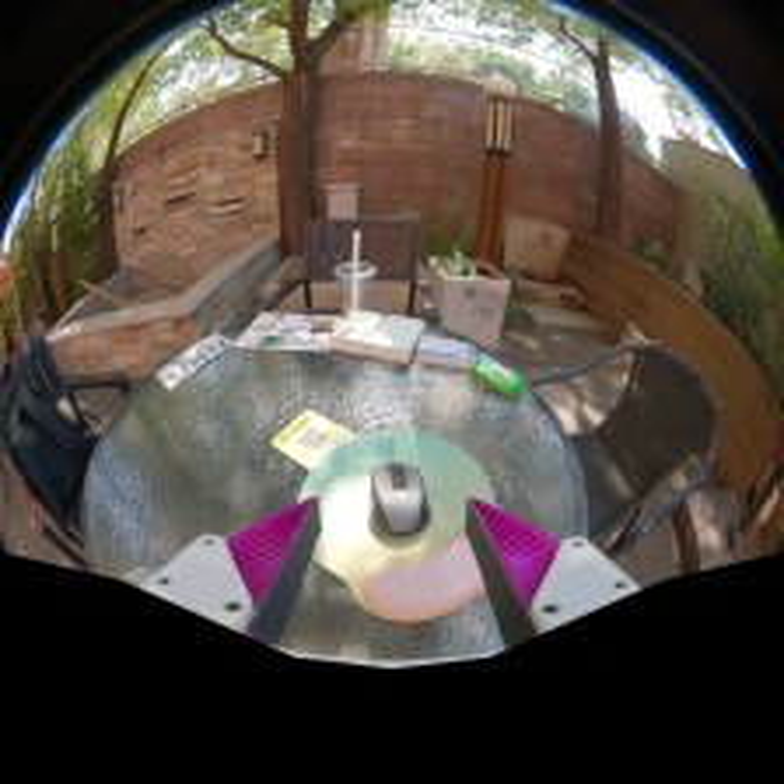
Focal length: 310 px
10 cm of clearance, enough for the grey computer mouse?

Yes.

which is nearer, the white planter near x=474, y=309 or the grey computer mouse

grey computer mouse

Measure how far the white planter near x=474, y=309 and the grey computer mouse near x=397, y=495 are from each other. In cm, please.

168.9

